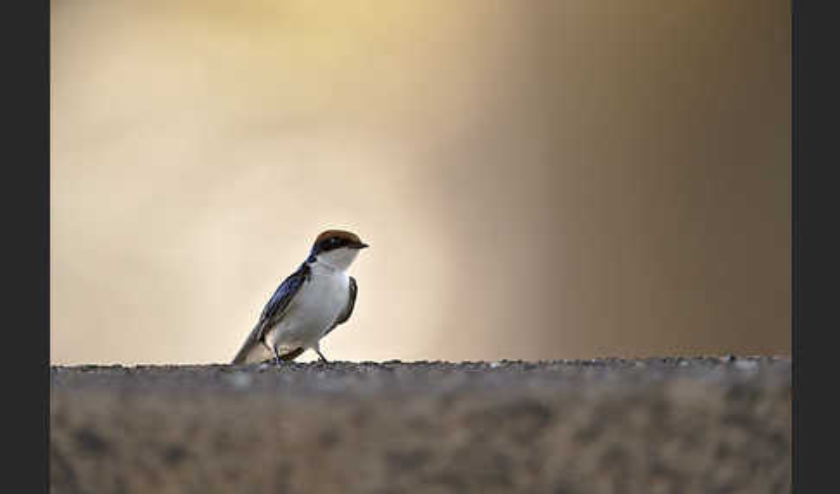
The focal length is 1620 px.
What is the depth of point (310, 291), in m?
1.17
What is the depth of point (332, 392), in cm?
65.0
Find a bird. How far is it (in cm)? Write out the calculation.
Pixel: (306, 303)
Endpoints: (260, 361), (358, 237)
Span in pixels = √((358 − 260)² + (361 − 237)²) = 158 px
Physical span ≈ 11.5 cm
Distance = focal length × physical span / span in pixels = 1620 × 11.5 / 158 = 117.9 cm
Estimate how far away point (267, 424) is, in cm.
64.9
